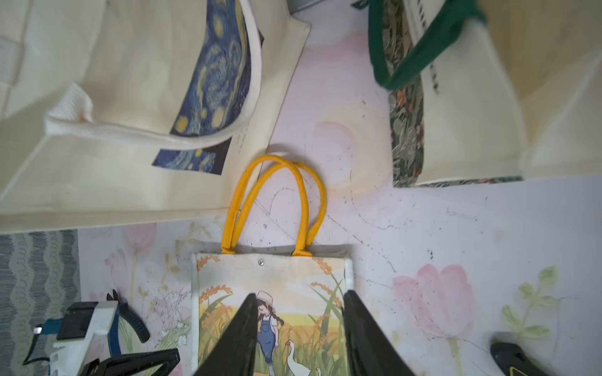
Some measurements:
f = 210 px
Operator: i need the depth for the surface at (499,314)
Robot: 286 millimeters.
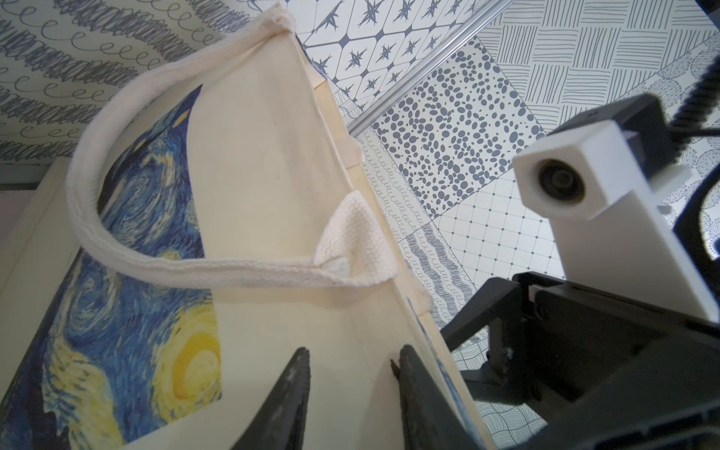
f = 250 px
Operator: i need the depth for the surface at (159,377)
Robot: 129 millimeters.
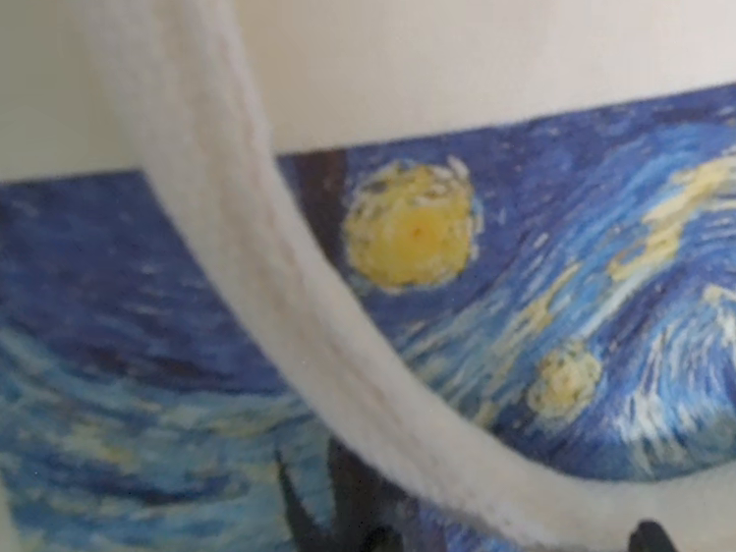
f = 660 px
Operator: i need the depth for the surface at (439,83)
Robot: 93 millimeters.
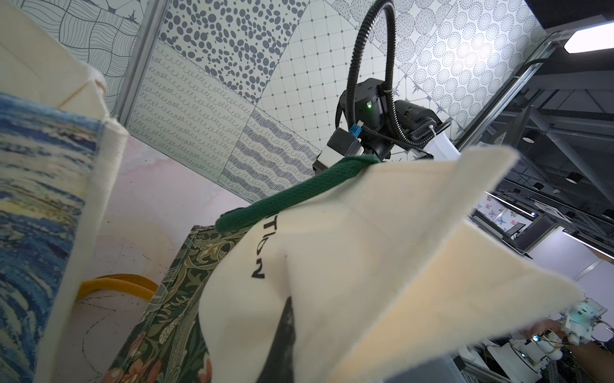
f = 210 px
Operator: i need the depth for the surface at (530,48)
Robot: 682 millimeters.
